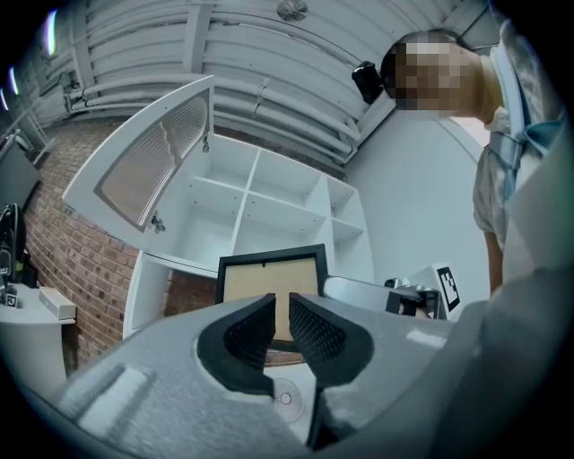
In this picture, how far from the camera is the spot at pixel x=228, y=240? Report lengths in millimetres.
roughly 653 millimetres
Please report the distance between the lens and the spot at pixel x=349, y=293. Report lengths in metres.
roughly 0.10 metres
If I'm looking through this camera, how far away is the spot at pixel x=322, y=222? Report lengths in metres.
roughly 0.67 metres
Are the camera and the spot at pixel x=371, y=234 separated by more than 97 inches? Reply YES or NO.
NO
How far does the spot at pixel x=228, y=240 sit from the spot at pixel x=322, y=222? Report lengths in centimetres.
roughly 48 centimetres
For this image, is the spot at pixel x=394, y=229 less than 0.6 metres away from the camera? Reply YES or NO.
NO
